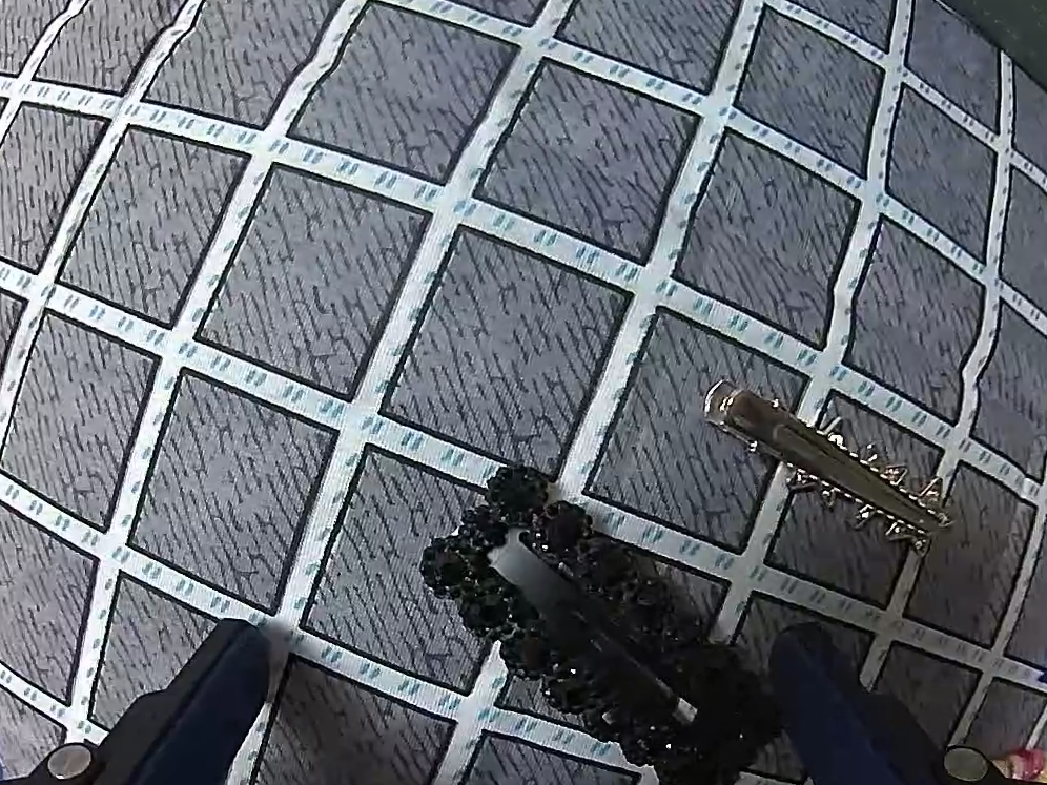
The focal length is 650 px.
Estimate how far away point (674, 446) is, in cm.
10.1
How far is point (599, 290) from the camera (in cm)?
10.0
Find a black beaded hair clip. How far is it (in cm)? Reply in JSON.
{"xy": [571, 611], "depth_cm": 9.7}
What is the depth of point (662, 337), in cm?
10.1
